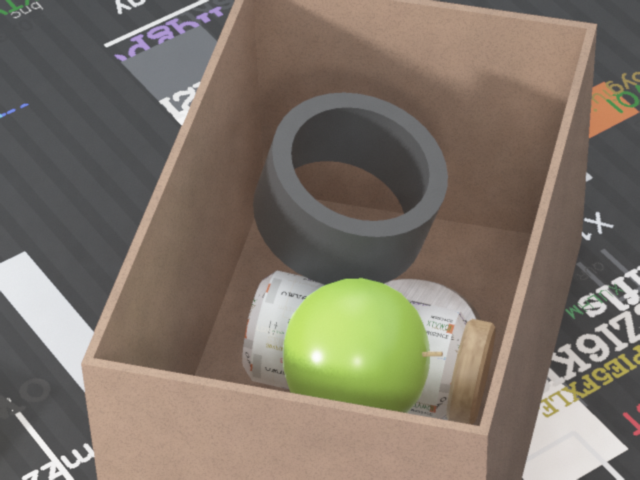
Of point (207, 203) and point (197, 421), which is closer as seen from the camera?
point (197, 421)

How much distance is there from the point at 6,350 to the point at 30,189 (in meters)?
0.133

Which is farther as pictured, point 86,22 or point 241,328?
point 86,22

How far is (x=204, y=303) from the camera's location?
4.575 feet

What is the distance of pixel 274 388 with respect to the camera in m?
1.391

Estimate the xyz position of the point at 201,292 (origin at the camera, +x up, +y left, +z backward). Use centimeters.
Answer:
(-3.0, 6.7, -138.3)

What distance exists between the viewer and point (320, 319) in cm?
122.3

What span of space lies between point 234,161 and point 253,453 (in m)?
0.258

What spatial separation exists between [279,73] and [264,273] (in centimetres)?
12.0

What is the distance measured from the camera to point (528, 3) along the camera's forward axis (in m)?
1.623

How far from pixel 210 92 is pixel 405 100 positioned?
0.140 meters

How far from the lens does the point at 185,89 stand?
1573 millimetres

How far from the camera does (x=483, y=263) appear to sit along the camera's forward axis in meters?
1.454

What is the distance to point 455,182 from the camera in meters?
1.455

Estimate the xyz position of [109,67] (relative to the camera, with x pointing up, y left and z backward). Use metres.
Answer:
(0.112, 0.136, -1.589)

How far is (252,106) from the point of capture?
1433 millimetres

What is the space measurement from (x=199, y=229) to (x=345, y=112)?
105mm

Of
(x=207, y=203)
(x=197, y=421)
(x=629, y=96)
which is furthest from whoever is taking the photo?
(x=629, y=96)

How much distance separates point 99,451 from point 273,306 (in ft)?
0.430

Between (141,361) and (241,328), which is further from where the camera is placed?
(241,328)

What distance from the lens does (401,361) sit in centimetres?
122.1

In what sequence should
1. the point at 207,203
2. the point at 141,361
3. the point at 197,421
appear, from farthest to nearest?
the point at 207,203, the point at 141,361, the point at 197,421

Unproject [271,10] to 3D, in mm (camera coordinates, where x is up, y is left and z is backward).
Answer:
(130, 28, -1395)
